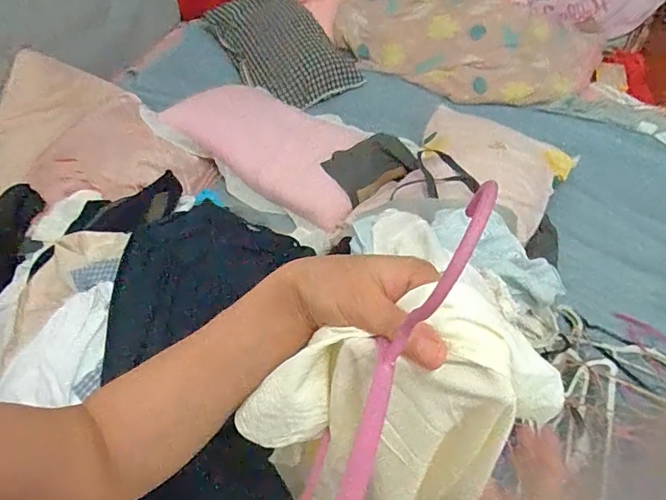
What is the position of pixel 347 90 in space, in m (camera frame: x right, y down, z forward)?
(0.052, -0.603, 1.753)

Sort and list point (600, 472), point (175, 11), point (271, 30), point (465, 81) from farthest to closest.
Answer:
point (175, 11)
point (271, 30)
point (465, 81)
point (600, 472)

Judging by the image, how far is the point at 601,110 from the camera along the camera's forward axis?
161.0cm

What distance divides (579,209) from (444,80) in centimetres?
69.1

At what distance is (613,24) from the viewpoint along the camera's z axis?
193.0cm

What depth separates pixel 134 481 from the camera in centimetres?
33.3

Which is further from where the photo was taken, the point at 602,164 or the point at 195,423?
the point at 602,164

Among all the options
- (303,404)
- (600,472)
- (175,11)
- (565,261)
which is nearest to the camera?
(303,404)

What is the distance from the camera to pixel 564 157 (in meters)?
1.369

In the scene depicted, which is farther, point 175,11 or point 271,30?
point 175,11

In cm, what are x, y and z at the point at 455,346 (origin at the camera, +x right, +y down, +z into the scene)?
(6.3, 5.1, 24.3)

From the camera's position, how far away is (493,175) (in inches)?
51.39

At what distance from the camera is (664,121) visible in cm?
157.0

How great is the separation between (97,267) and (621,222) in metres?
1.306

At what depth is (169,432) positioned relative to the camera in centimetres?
33.0

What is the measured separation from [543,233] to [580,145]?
0.432m

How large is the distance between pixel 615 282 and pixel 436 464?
3.514ft

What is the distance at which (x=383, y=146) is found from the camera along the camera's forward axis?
4.255ft

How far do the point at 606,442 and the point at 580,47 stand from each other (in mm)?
1600

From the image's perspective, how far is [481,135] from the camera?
136.8cm

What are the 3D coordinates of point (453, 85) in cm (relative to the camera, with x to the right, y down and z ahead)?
(42.6, -58.7, 167.5)

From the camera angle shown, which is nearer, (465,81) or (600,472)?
(600,472)

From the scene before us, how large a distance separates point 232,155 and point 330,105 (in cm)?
51.2
